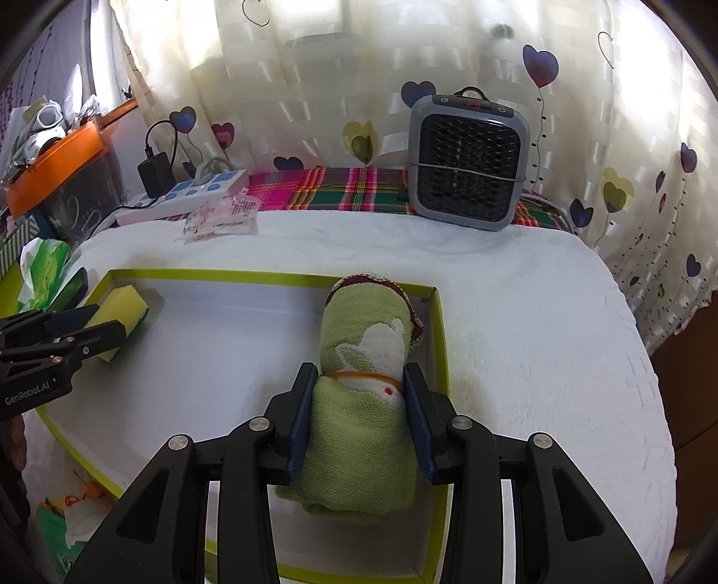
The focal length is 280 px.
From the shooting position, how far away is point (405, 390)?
0.340 feet

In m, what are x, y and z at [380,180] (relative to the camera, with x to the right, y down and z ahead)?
(0.032, -0.163, 0.350)

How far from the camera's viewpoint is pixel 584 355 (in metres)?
0.15

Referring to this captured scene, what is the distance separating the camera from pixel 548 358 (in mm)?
152

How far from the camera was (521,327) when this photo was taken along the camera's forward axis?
0.17 metres

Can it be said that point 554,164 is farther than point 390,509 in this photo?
Yes

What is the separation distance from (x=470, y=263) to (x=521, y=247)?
0.07 m

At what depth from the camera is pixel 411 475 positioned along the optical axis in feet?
0.29

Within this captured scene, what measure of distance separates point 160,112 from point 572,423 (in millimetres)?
598

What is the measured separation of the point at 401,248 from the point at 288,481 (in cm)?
20.6

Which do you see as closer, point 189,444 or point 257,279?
point 189,444

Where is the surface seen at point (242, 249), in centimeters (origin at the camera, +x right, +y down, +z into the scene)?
(-10.3, -4.6, 23.0)

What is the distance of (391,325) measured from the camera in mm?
119

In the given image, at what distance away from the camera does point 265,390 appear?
14.3cm

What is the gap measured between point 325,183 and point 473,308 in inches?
10.55

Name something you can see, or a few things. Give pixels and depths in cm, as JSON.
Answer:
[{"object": "rolled green towel", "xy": [368, 324], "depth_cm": 11.6}]

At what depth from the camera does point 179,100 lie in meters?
0.26

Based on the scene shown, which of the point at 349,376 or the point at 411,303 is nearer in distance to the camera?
the point at 349,376
